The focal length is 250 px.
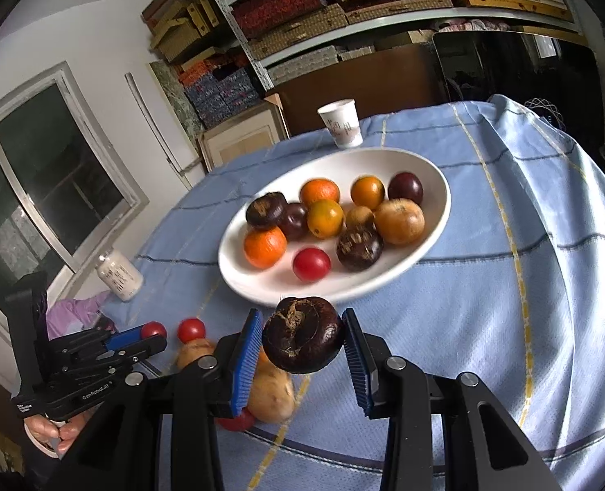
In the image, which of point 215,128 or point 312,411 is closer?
point 312,411

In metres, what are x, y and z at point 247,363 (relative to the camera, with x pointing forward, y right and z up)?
(0.086, -0.021, -0.044)

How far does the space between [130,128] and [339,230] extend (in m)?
1.552

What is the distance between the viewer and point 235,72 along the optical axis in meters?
1.237

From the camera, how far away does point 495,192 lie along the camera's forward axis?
0.213 metres

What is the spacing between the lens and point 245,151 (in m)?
1.420

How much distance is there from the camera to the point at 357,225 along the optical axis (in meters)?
0.226

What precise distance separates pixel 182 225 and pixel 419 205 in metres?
0.465

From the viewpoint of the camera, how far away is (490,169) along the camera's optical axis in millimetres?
244

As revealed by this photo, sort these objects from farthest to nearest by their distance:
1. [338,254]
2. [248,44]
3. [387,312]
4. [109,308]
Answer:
[248,44] → [109,308] → [338,254] → [387,312]

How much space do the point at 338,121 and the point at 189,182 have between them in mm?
1407

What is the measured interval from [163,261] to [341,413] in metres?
0.420

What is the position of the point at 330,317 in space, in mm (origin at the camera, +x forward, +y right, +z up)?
(112, 13, -33)

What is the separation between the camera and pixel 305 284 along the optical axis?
0.738 feet

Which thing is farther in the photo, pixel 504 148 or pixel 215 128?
pixel 215 128

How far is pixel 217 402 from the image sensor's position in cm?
6.2

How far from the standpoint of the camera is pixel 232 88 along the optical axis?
1.322m

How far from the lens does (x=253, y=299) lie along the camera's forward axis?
196 millimetres

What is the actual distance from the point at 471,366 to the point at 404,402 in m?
0.106

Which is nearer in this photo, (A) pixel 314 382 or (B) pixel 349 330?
(B) pixel 349 330

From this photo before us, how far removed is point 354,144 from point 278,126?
0.968 metres

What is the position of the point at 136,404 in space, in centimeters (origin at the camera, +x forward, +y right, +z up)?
(5.1, -5.0, -4.7)

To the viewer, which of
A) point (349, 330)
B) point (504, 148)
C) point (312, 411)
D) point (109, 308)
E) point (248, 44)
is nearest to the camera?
point (349, 330)
